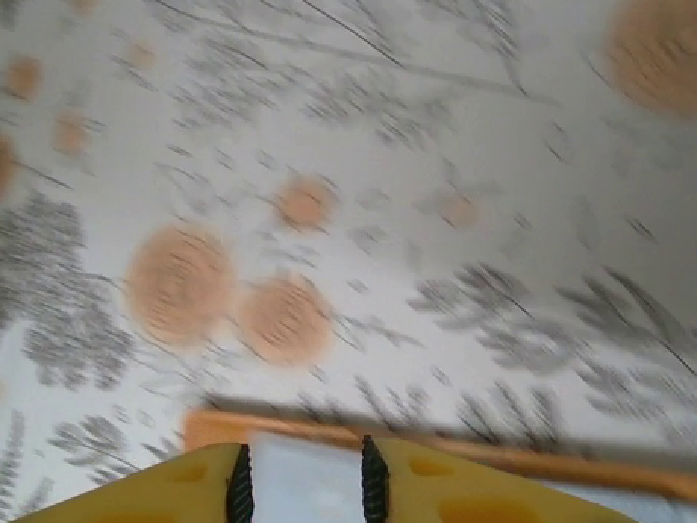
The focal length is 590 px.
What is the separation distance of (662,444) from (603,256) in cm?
5.0

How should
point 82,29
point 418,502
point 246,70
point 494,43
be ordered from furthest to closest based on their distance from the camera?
point 82,29, point 246,70, point 494,43, point 418,502

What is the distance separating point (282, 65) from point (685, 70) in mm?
119

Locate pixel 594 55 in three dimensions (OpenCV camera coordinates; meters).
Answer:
(0.070, -0.059, 0.172)

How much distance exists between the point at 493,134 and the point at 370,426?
95 millimetres

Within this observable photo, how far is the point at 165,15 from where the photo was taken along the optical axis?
214 millimetres

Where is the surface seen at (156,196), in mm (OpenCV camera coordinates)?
(-69, -23, 208)

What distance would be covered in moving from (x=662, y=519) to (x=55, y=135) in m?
0.236

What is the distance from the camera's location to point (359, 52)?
0.191 meters

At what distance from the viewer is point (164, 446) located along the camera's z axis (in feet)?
0.653

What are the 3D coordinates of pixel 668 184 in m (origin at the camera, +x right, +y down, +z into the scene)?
(0.086, -0.021, 0.164)

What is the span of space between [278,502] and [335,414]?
31 millimetres

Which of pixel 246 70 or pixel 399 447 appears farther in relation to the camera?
pixel 246 70

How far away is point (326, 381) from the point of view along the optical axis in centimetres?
18.6

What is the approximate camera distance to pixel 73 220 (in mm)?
218

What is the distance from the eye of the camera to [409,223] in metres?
0.183

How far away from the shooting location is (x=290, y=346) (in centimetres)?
19.0

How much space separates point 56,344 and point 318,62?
0.463 ft

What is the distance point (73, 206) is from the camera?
0.715 feet

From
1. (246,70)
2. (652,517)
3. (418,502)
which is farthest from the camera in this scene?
(246,70)

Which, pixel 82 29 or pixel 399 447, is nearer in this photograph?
pixel 399 447

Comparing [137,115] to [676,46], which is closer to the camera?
[676,46]

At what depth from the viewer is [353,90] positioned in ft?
0.626
